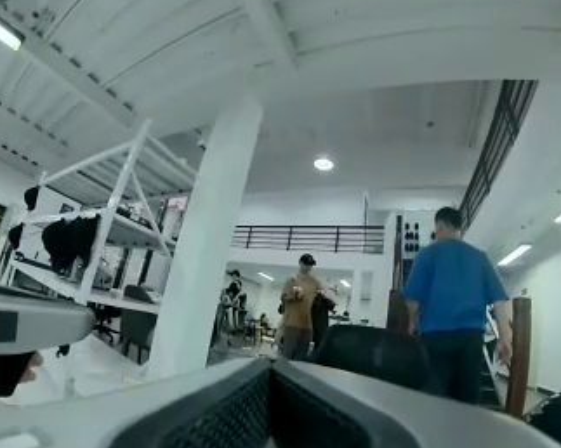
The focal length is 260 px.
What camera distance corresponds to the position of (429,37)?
133.9 cm

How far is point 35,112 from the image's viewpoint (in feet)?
6.99

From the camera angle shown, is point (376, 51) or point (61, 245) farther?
point (376, 51)

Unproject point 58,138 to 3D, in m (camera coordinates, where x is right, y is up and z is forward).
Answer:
(-2.718, 1.082, 2.573)

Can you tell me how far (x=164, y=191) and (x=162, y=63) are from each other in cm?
107.1

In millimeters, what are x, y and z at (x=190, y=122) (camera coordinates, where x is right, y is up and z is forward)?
(-737, 840, 2028)

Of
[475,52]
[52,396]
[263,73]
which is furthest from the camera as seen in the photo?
[263,73]

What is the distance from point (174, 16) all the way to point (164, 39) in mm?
213

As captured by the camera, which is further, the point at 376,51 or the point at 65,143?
the point at 65,143

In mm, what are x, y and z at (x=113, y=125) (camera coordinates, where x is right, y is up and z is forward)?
(-1732, 1040, 2390)

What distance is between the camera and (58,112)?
216.9 cm

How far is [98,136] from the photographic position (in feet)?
8.40

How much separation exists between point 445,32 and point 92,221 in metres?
2.25

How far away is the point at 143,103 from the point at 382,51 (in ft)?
6.75

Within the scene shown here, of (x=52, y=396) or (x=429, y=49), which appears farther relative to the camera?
(x=429, y=49)

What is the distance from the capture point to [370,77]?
4.958 feet

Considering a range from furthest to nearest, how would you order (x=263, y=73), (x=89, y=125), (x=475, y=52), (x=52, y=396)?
(x=89, y=125) → (x=263, y=73) → (x=475, y=52) → (x=52, y=396)

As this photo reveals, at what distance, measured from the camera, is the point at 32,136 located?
8.221 feet

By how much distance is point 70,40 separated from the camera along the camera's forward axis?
4.836 feet

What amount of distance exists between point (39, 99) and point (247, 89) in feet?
7.34

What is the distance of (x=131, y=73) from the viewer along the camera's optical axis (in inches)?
72.83

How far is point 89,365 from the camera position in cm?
141.6

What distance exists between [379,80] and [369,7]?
451 mm
